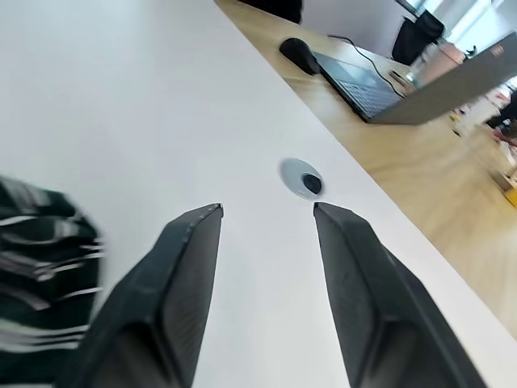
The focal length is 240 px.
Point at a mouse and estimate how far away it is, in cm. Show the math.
Location: (299, 52)
Opposite edges: (284, 40), (319, 69)
Apparent size = sqrt((319 - 284)^2 + (69 - 40)^2) = 45 px
True size ≈ 9.0 cm
Depth = focal length * true size / apparent size = 240 * 9.0 / 45 = 48.0 cm
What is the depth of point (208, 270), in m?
0.08
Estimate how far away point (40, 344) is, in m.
0.11
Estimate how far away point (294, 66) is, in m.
0.49
